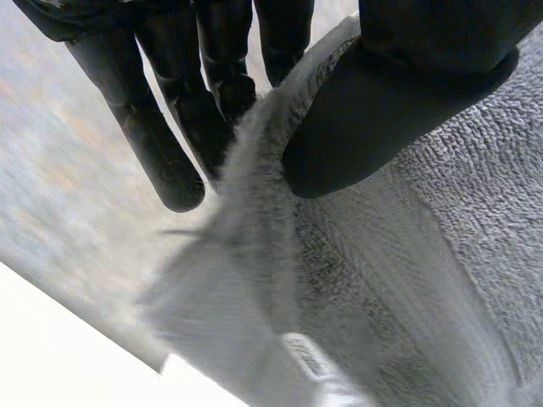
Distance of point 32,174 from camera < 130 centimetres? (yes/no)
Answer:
yes
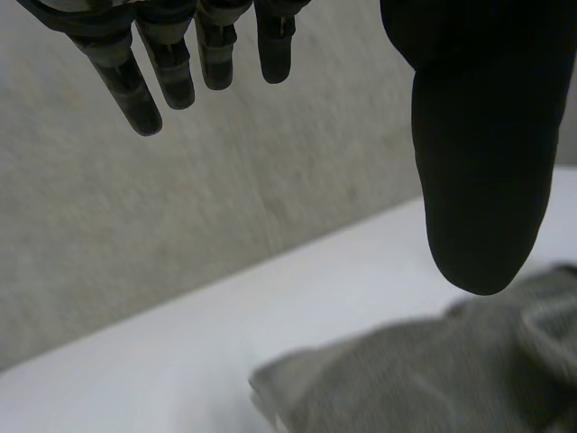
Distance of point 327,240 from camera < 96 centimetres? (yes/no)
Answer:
yes
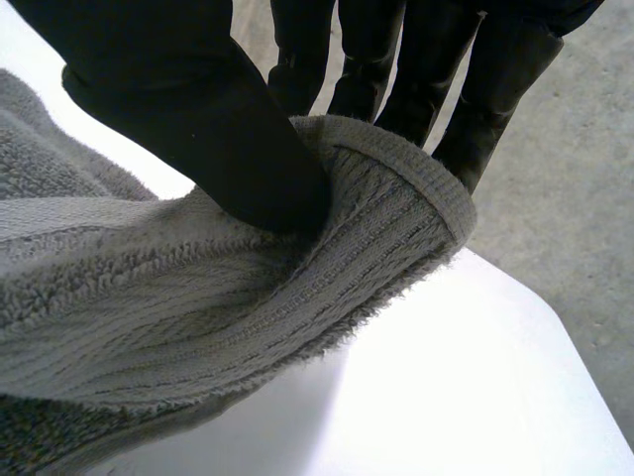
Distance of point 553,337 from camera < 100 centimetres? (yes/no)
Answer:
yes
